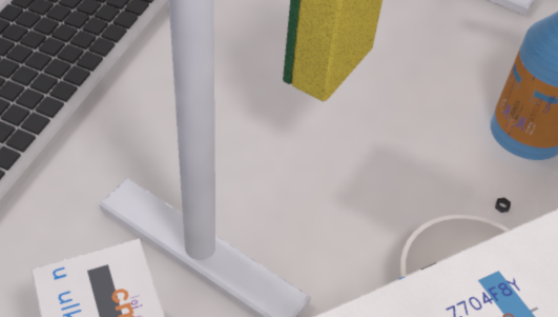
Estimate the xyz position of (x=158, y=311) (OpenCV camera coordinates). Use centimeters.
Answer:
(-6.7, 8.4, 42.4)

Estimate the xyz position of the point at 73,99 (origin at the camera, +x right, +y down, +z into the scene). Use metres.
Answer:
(-0.163, -0.046, 0.598)

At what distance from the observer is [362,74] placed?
0.65 metres

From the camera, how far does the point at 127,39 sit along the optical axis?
0.64 meters

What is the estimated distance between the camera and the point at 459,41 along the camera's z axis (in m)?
0.68

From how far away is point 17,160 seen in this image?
0.56 metres

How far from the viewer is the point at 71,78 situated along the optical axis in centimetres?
60.8

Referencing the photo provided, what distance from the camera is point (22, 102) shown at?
0.59 m

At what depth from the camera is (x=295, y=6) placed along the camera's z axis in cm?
45.5

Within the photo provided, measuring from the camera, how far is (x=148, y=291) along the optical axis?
43.1cm

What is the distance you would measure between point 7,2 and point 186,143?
1.095 feet

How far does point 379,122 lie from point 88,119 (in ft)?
0.76

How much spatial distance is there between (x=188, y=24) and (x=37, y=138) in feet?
0.87
